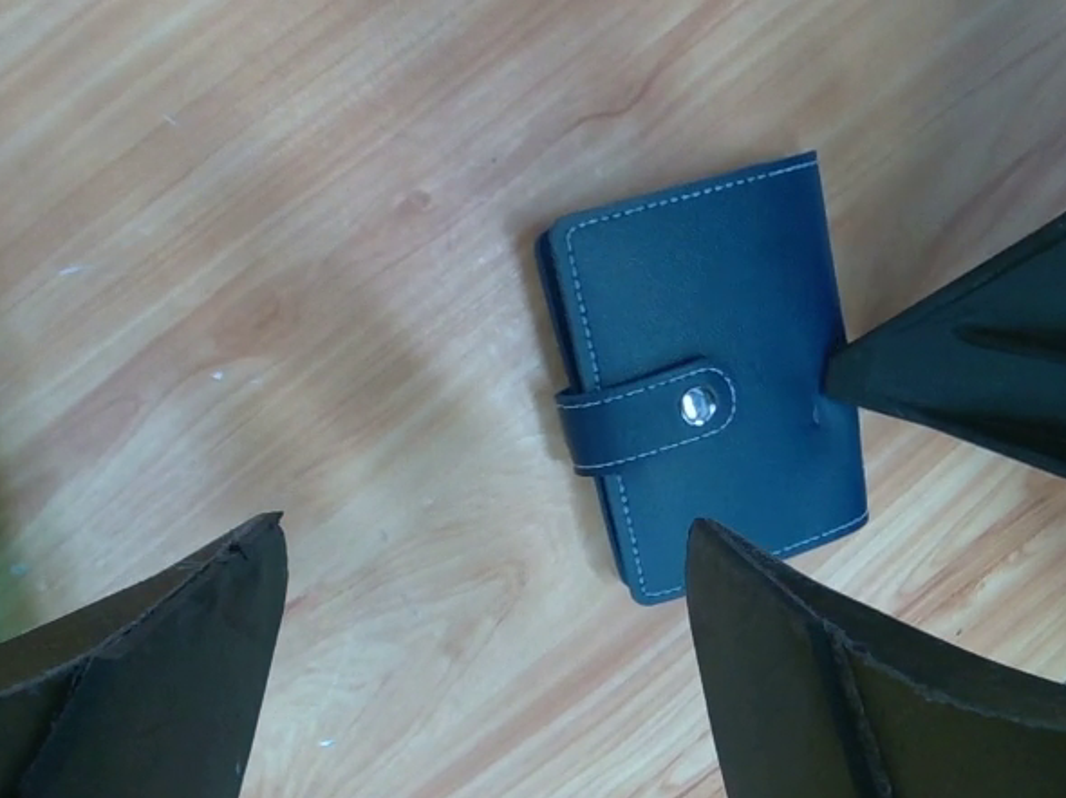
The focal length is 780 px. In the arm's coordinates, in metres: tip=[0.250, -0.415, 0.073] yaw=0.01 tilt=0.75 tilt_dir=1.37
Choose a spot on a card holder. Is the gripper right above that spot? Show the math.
Card holder: pixel (687, 271)
Going straight down, the gripper lands at: (441, 469)
Gap right in the picture ≈ 0.059 m
Gap up in the picture ≈ 0.051 m
Picture right, in the arm's axes = (cos(yaw), sin(yaw)) = (cos(0.01), sin(0.01)) = (1.000, 0.010)
Picture up, in the arm's axes = (-sin(yaw), cos(yaw)) = (-0.010, 1.000)
Move = gap right × picture right + gap up × picture up = 0.059 × (1.000, 0.010) + 0.051 × (-0.010, 1.000) = (0.058, 0.052) m
Target = tip + move = (0.250, -0.415) + (0.058, 0.052) = (0.308, -0.363) m
Distance to move = √(0.058² + 0.052²) = 0.078 m
Lined up (within 0.02 m)? 0.078 ≥ 0.02, so no
